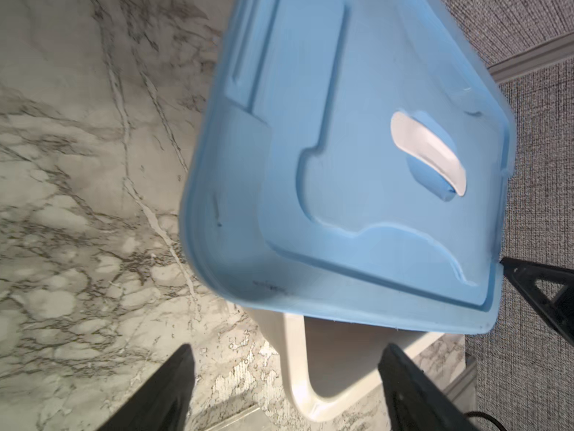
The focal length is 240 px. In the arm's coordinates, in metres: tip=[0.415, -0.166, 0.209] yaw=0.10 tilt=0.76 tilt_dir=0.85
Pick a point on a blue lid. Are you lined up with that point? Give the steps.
Blue lid: at (342, 209)
Spot straight below the gripper: (175, 274)
Error right in the image: about 0.050 m
Error up in the image: about 0.057 m
Image right, in the arm's axes = (cos(yaw), sin(yaw)) = (cos(0.10), sin(0.10)) = (0.995, 0.100)
Image up, in the arm's axes = (-sin(yaw), cos(yaw)) = (-0.100, 0.995)
Move = error right * image right + error up * image up = 0.050 * (0.995, 0.100) + 0.057 * (-0.100, 0.995) = (0.044, 0.062) m
Goal = tip + move = (0.415, -0.166) + (0.044, 0.062) = (0.459, -0.104) m
Length of the move = sqrt(0.044^2 + 0.062^2) = 0.076 m
Lined up (within 0.02 m)? 0.076 >= 0.02, so no
